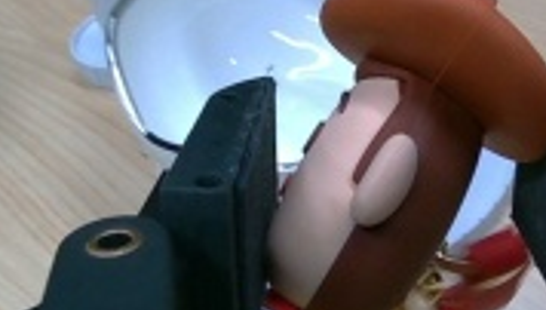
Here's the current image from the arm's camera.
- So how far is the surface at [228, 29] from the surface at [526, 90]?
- around 248 mm
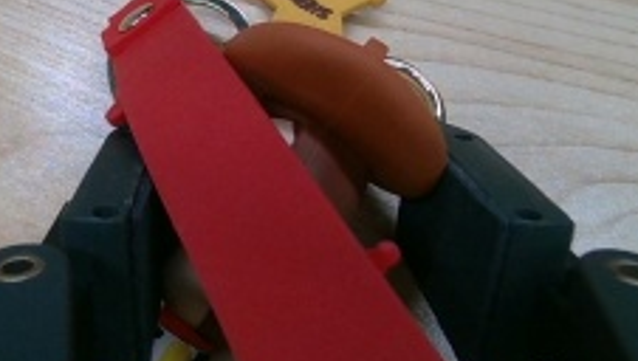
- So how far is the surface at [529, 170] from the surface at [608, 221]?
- around 16 mm
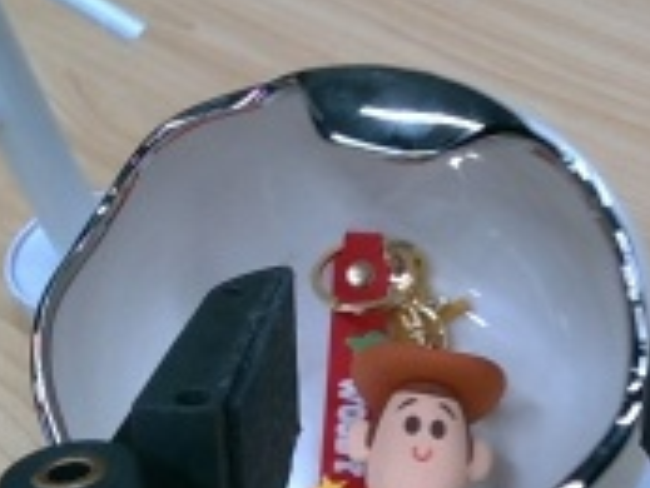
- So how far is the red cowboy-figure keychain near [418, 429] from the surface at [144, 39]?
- around 287 mm
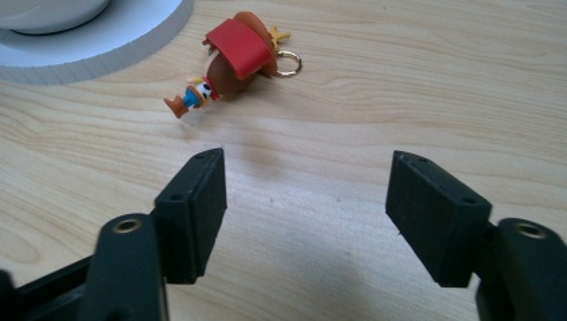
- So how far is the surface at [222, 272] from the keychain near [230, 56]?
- around 99 mm
